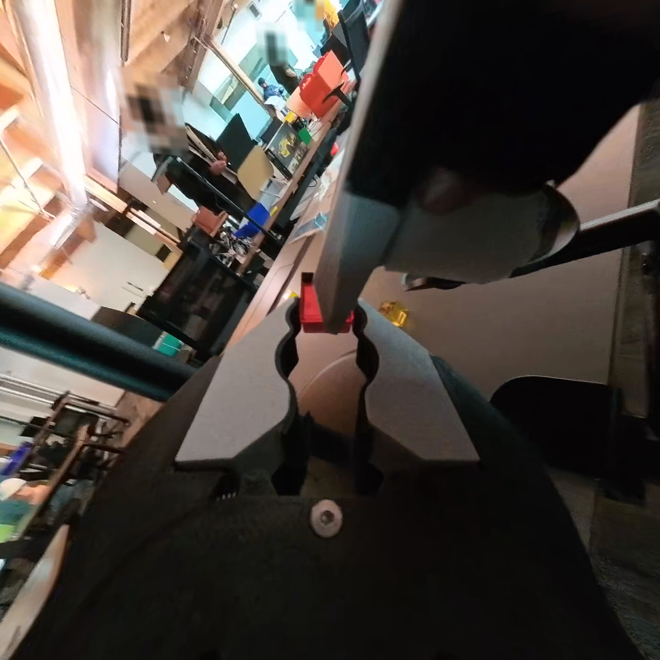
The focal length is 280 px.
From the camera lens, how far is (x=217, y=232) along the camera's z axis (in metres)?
4.249

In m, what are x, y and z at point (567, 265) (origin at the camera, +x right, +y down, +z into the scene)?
(0.204, -0.055, 0.238)

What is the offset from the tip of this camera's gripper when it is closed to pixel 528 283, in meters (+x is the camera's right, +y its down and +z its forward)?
(0.182, -0.028, 0.102)

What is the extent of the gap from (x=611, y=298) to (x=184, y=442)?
0.283m

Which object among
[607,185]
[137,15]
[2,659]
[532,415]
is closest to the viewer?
[532,415]

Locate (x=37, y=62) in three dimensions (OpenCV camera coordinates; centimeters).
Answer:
(-262.9, -240.4, 248.7)

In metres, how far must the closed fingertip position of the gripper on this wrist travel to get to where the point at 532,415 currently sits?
0.170

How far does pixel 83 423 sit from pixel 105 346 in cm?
651.4

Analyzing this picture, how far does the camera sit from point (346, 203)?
0.210ft

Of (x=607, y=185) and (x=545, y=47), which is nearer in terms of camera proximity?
(x=545, y=47)

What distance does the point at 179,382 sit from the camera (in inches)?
6.94

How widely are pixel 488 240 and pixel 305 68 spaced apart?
6.639 m

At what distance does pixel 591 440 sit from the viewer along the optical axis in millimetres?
171

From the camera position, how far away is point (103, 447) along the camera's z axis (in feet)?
11.501

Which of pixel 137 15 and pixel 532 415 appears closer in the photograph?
pixel 532 415

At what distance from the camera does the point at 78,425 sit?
4.782m

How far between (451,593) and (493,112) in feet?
0.258

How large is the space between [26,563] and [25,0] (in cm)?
535.9

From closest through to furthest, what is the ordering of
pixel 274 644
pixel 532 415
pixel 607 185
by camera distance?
pixel 274 644, pixel 532 415, pixel 607 185

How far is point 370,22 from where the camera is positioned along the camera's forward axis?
10.503ft

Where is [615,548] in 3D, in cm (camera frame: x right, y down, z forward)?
(26.3, 20.1, 25.5)

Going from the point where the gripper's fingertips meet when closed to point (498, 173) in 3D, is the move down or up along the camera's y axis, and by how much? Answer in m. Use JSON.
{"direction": "up", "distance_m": 0.017}

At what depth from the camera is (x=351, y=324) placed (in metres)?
0.141

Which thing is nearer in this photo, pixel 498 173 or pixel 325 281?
pixel 498 173

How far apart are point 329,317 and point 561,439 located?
0.609 ft

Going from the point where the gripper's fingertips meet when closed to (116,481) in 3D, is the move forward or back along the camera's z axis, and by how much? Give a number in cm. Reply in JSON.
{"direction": "back", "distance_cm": 9.3}

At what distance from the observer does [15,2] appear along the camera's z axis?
2.002 meters
